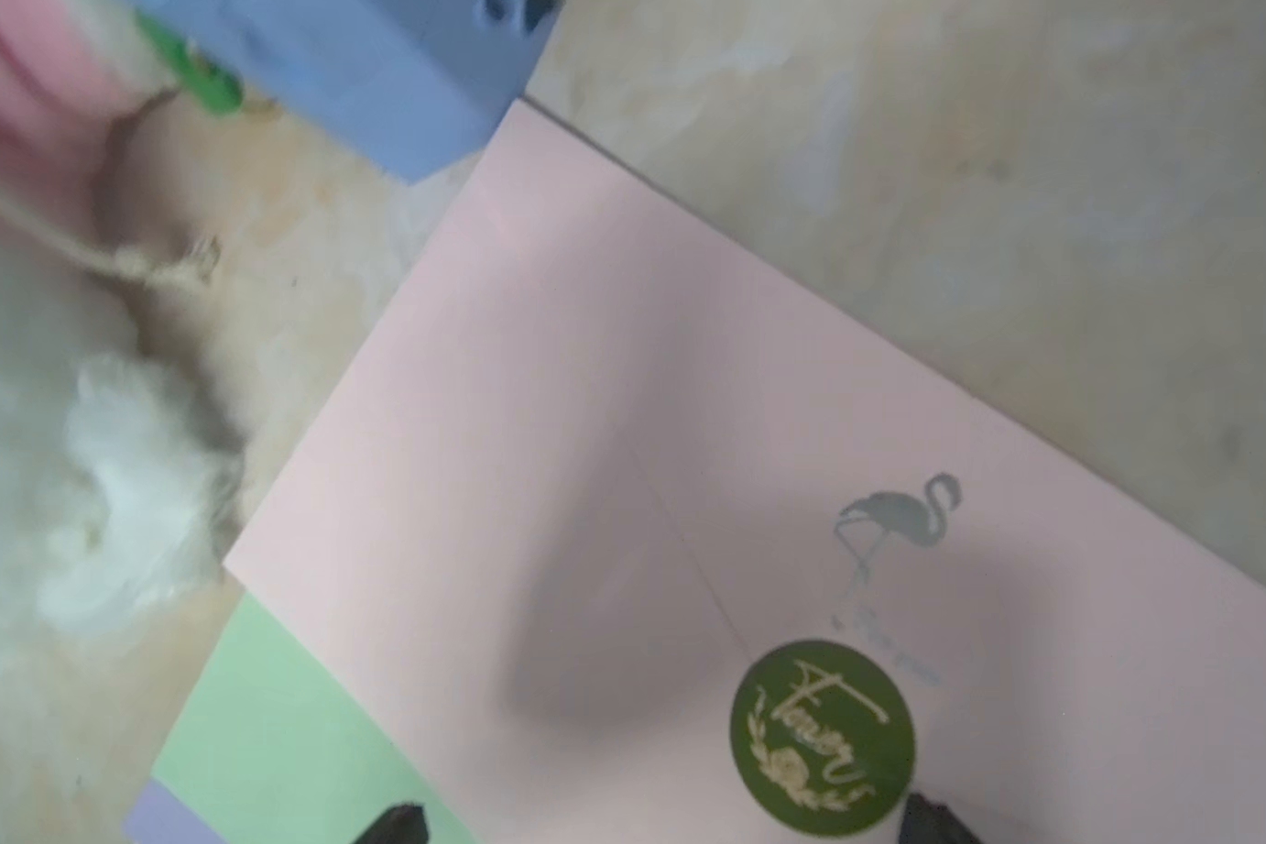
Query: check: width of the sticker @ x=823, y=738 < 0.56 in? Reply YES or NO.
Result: NO
